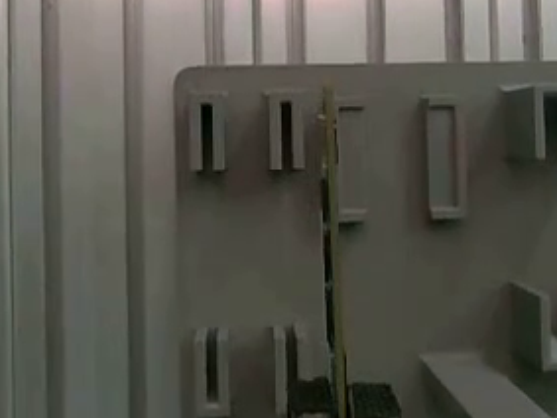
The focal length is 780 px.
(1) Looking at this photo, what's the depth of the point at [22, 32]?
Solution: Roughly 0.371m from the viewpoint.
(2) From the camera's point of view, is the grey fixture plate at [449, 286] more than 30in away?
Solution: no
